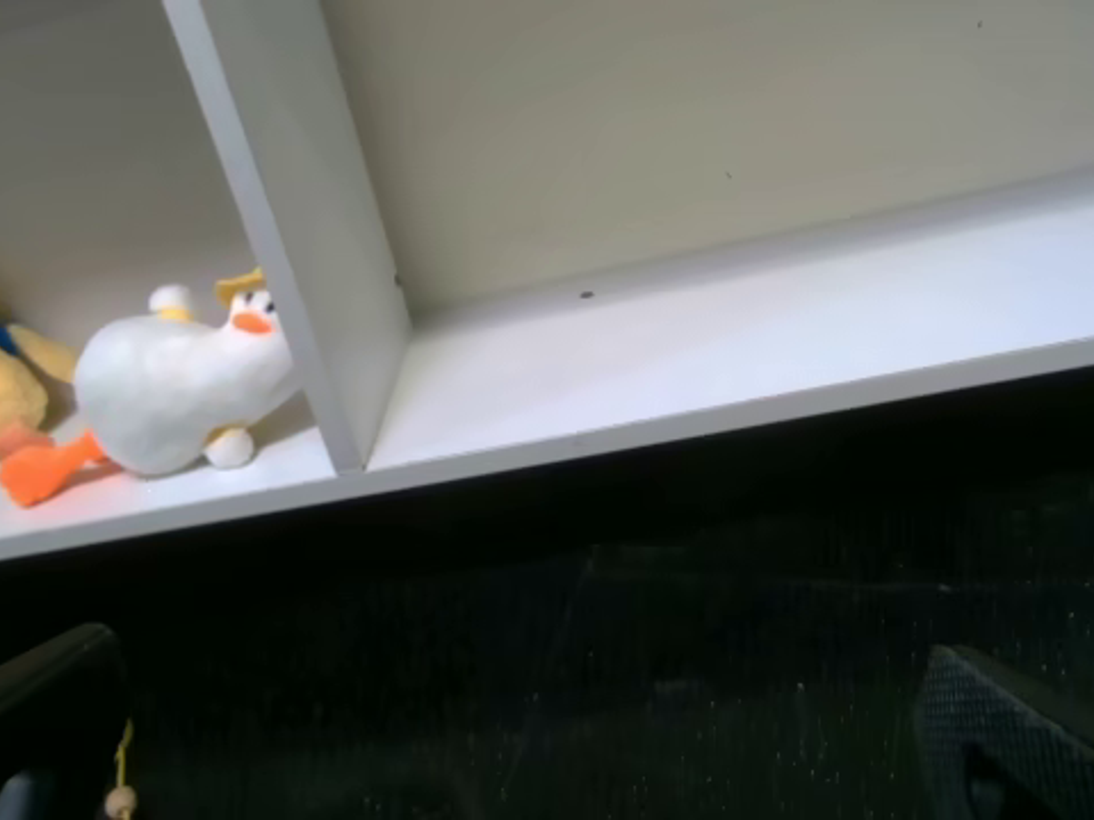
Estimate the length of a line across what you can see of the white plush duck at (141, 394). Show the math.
Actual span: about 7.4 cm
Edges: (128, 319), (156, 473)
Span in the image = sqrt((156 - 128)^2 + (473 - 319)^2) = 157 px
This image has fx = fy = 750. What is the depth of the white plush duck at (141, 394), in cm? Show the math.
Distance from the camera = focal length * actual span / span in the image = 750 * 7.4 / 157 = 35.4 cm
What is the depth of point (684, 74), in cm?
43.6
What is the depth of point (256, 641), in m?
0.38
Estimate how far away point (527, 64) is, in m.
0.43
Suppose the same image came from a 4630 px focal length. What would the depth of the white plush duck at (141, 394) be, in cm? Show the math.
Distance from the camera = focal length * actual span / span in the image = 4630 * 7.4 / 157 = 218.2 cm
